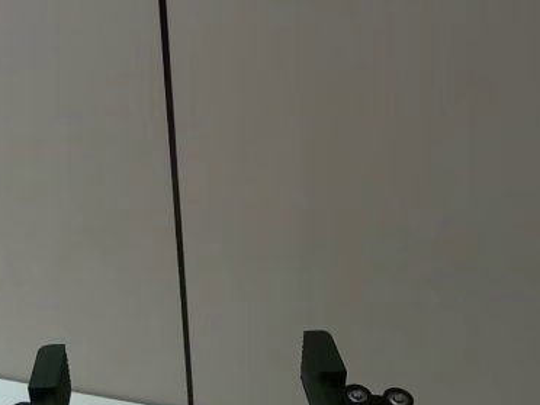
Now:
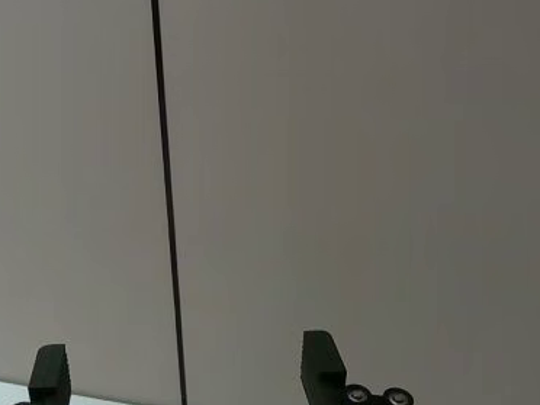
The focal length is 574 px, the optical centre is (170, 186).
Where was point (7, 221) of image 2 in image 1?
[11, 218]
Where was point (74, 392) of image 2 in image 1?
[78, 391]
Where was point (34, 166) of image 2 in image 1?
[38, 163]
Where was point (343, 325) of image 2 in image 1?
[349, 325]
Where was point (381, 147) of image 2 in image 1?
[390, 145]
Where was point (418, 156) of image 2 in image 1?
[428, 154]
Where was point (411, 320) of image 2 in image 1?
[418, 319]
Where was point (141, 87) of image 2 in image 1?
[148, 84]
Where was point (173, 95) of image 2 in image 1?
[180, 91]
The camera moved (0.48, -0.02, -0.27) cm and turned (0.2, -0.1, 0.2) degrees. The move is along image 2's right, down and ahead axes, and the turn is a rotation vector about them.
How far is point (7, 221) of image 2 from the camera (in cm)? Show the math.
In image 1: (11, 218)
Lens distortion: small
With the camera's turn undone = (11, 218) rotated by (-0.2, 0.1, -0.2) degrees = (12, 221)
Parallax in x = 12 - 7 = 5 px, too small to triangulate
Depth ≈ 41.7 cm
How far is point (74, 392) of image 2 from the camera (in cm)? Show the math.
In image 1: (78, 391)
Lens distortion: small
With the camera's turn undone = (78, 391) rotated by (-0.2, 0.1, -0.2) degrees = (80, 394)
Parallax in x = 80 - 74 = 6 px, too small to triangulate
Depth ≈ 49.1 cm
